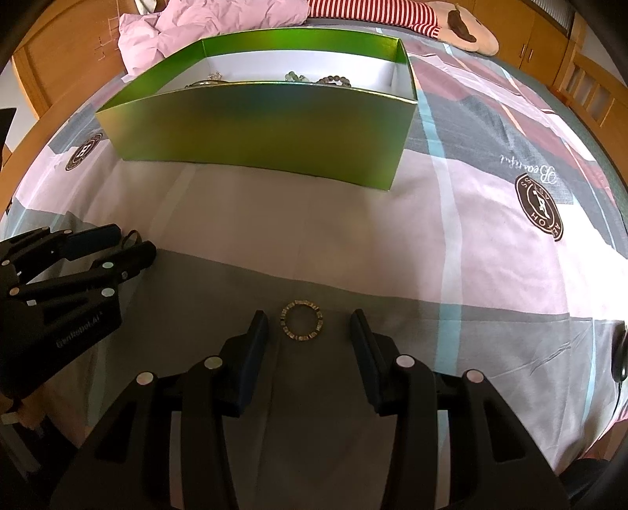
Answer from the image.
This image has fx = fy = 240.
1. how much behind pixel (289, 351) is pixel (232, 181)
2.0 in
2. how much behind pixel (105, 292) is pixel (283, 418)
0.9 in
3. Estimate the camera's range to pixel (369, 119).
4.5 in
